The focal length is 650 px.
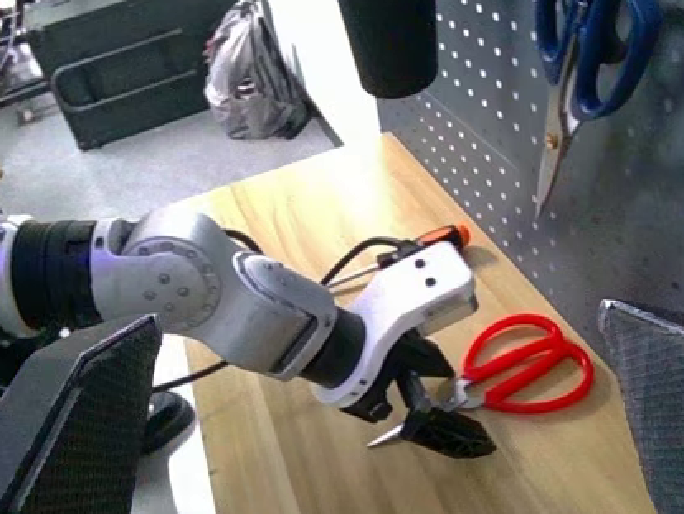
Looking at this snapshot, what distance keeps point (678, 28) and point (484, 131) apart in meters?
0.243

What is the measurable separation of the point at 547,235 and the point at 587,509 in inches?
8.20

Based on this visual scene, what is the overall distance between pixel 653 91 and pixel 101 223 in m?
0.282

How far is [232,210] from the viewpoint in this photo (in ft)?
2.400

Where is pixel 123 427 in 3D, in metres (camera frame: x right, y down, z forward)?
(-0.029, 0.022, 0.084)

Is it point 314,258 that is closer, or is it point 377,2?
point 377,2

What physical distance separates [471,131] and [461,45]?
0.252 feet

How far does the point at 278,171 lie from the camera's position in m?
0.786

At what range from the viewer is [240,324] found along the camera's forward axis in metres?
0.342

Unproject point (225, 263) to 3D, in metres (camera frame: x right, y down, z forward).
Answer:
(-0.060, 0.003, 0.334)

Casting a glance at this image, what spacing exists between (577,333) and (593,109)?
0.725 ft

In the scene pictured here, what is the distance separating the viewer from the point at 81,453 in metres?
0.071

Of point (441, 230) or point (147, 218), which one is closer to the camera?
point (147, 218)

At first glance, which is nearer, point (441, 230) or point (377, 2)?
point (377, 2)

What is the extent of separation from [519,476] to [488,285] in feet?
0.601

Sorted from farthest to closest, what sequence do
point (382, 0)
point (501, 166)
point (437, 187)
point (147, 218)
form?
point (437, 187), point (501, 166), point (382, 0), point (147, 218)

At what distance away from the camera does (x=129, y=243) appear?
31.9cm

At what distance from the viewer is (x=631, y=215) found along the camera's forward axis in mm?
394

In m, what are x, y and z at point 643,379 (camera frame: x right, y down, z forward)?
(0.043, 0.018, 0.094)

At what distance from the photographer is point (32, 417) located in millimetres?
68

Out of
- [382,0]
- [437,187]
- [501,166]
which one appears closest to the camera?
[382,0]

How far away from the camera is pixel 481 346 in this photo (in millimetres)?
494

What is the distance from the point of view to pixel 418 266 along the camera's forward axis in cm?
40.1
